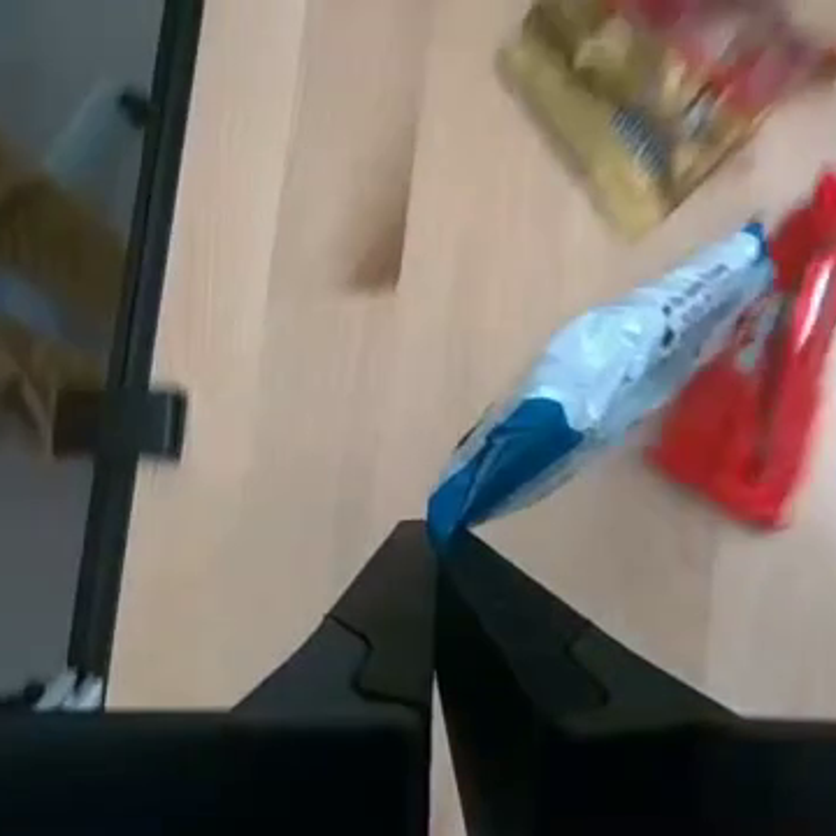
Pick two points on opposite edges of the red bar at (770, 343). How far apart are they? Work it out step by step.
True size ≈ 8.0 cm
Edges: (710, 503), (834, 173)
Size in the image = √((834 - 710)² + (503 - 173)²) = 353 px
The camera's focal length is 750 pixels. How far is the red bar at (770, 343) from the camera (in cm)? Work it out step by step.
Distance = focal length × true size / size in the image = 750 × 8.0 / 353 = 17.0 cm
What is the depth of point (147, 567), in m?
0.256
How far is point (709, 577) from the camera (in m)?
0.183
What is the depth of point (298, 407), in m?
0.236
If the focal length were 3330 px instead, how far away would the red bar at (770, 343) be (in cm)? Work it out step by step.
Distance = focal length × true size / size in the image = 3330 × 8.0 / 353 = 75.5 cm
